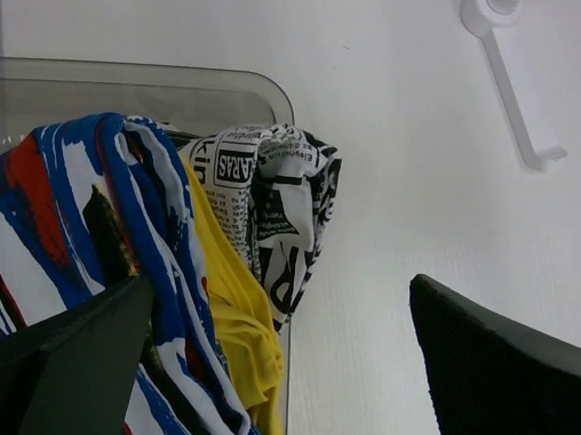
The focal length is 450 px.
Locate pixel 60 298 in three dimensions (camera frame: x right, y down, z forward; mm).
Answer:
(-120, 42, 226)

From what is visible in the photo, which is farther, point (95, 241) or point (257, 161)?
point (257, 161)

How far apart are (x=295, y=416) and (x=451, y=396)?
1.105 ft

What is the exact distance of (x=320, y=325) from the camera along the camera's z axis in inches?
16.98

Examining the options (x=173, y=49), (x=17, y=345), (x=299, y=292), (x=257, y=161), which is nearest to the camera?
(x=17, y=345)

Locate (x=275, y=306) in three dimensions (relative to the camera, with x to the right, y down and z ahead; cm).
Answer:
(-1.2, 6.6, 33.0)

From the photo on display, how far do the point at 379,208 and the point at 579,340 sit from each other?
243 millimetres

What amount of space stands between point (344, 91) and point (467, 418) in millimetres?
406

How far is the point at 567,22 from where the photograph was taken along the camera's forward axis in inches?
19.97

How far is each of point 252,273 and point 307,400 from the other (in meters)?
0.16

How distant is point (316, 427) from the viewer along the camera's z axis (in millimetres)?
417

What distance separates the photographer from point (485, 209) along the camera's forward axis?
1.527 ft

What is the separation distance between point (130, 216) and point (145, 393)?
9.2cm

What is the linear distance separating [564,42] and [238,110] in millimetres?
379

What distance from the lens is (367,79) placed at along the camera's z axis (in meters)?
0.47

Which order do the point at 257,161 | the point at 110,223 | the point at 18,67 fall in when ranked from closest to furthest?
the point at 110,223
the point at 257,161
the point at 18,67

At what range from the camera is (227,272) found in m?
0.32

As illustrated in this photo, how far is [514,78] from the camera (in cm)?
47.0

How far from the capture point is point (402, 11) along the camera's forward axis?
0.49 meters

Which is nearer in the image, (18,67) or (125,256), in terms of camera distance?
(125,256)

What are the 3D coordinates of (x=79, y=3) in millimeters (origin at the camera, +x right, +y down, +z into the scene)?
(-218, -221, 454)

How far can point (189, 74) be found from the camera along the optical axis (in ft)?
1.20

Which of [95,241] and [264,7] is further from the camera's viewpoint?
[264,7]
